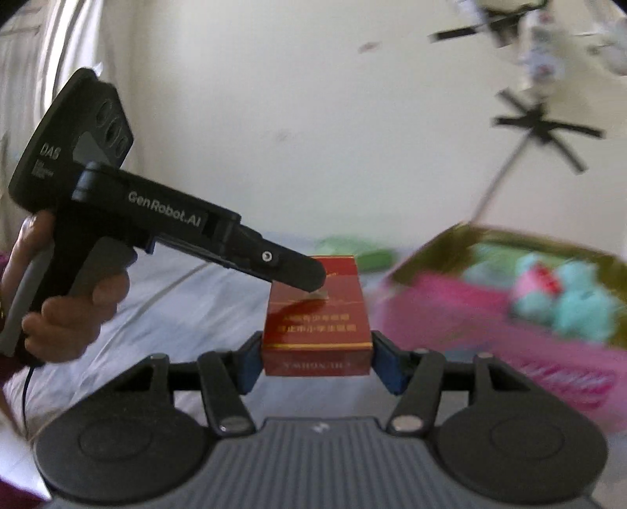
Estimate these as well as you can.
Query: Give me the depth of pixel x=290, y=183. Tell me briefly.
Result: Around 62.3 centimetres.
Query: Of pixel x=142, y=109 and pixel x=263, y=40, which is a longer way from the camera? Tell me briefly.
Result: Looks like pixel x=142, y=109.
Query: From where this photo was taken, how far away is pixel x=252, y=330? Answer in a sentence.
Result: I'd estimate 32.5 centimetres.
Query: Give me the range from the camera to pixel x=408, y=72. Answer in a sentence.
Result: It's about 44.5 centimetres away.
